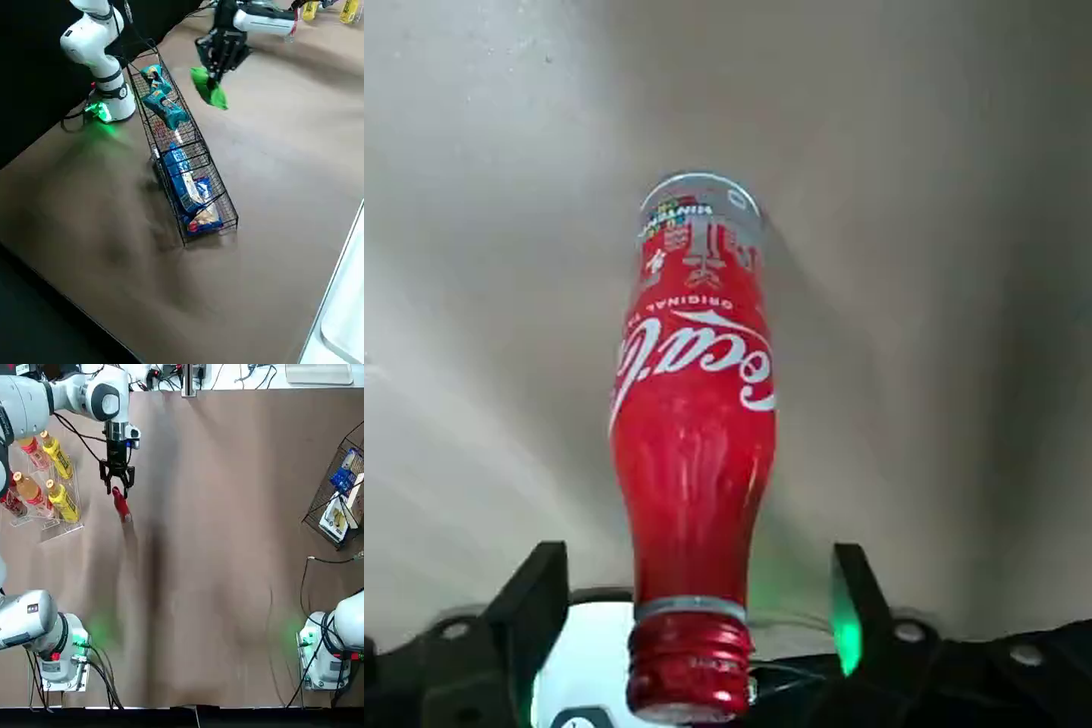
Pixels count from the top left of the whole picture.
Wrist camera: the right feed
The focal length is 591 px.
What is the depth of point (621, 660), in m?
0.508
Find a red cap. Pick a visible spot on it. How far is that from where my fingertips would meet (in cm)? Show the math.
Where the fingertips would meet: at (702, 563), depth: about 15.6 cm
Red cap: at (689, 668), depth: about 12.5 cm
Forward = object depth - fingertip depth = 12.5 - 15.6 = -3.1 cm
Right of the fingertips: about -0.1 cm
Down from the fingertips: about 1.3 cm
Distance = sqrt(forward^2 + right^2 + down^2) = sqrt((-3.1)^2 + (-0.1)^2 + 1.3^2) = 3.4 cm
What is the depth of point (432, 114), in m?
0.215
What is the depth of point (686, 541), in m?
0.141
